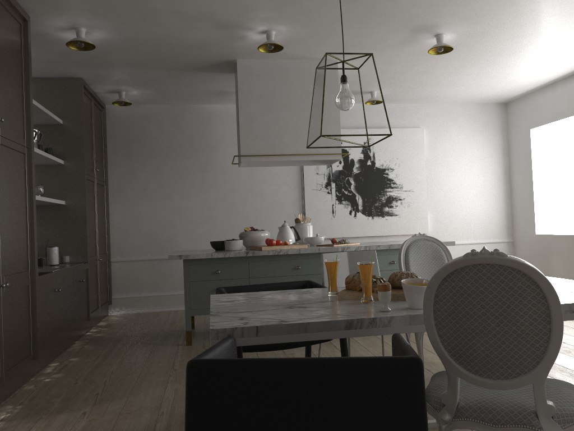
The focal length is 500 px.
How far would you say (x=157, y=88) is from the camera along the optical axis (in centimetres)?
511

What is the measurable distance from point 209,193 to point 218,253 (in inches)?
80.6

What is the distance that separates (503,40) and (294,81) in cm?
177

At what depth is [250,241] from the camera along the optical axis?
4.24 metres

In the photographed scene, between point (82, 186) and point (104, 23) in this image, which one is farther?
point (82, 186)

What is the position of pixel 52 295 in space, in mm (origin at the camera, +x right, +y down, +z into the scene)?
(-1693, 578, 3596)

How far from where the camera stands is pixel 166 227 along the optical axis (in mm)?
5735

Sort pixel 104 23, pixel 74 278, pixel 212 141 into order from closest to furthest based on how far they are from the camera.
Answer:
pixel 104 23 → pixel 74 278 → pixel 212 141

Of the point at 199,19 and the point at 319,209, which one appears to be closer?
the point at 199,19

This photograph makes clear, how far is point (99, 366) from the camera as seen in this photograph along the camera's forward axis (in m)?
3.42

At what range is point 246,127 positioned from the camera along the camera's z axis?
4310 millimetres

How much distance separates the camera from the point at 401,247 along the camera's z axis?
10.3ft

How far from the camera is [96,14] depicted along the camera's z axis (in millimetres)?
3328

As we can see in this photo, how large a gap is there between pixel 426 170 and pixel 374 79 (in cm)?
165

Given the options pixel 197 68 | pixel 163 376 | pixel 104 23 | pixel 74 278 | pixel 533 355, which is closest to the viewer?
pixel 533 355

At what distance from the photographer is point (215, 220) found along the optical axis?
229 inches

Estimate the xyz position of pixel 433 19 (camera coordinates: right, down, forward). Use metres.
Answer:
(1.07, -1.43, 3.65)

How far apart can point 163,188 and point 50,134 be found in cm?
145

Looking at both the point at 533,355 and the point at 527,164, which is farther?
the point at 527,164

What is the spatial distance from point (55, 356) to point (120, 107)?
305 cm

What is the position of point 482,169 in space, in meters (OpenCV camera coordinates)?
(2.49, -0.58, 6.35)

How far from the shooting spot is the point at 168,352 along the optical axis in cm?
372

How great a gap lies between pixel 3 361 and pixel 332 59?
11.1 ft
